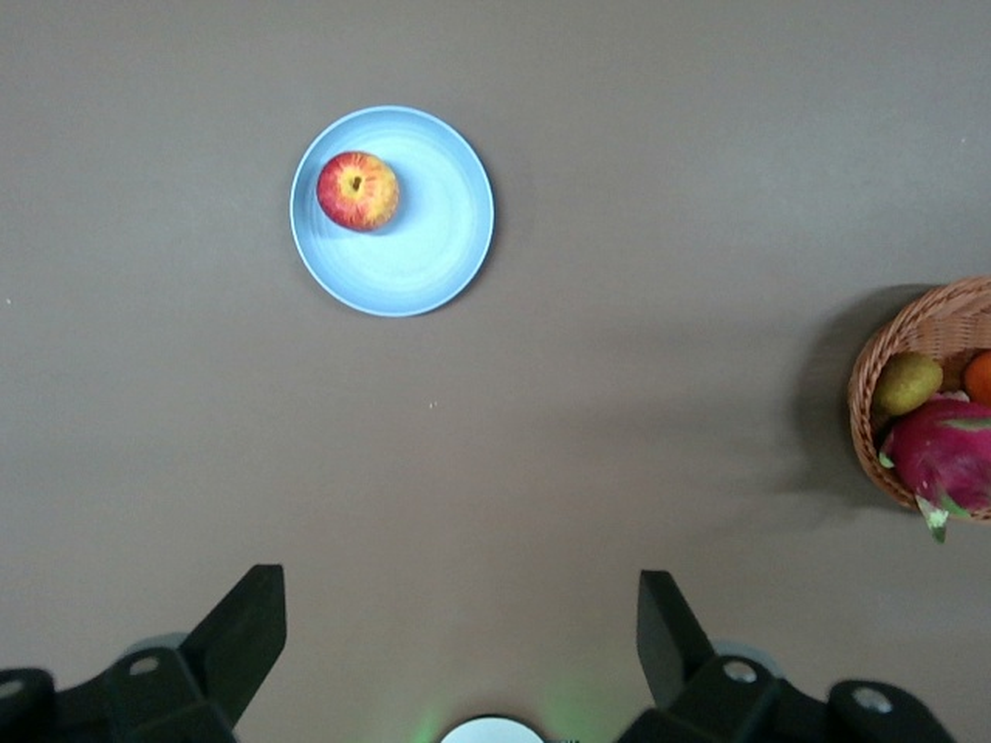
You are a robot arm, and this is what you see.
Can you tell whether the apple seen at (356, 184) is broader than 90 mm? Return JSON.
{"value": false}
Tell me how far into the scene the magenta dragon fruit seen at (937, 448) sits, measured from the camera. [millimetres] Return JSON.
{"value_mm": 553}
